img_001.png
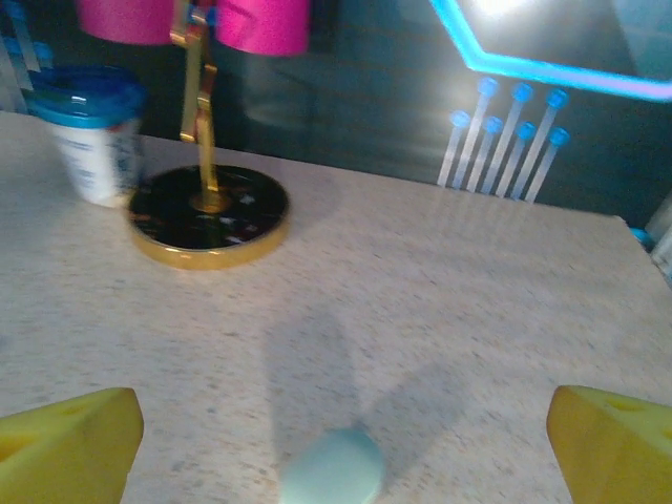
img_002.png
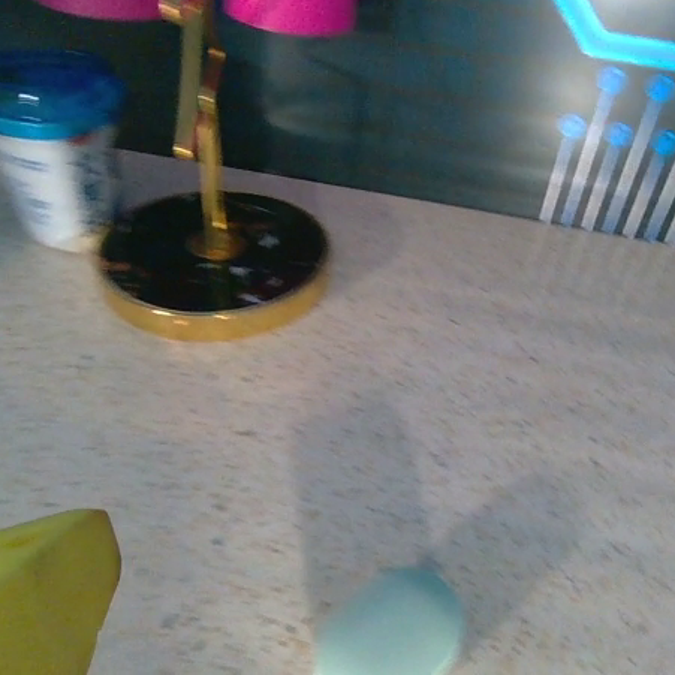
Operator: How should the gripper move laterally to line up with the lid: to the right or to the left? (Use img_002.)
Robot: left
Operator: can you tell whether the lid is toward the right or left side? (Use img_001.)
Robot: left
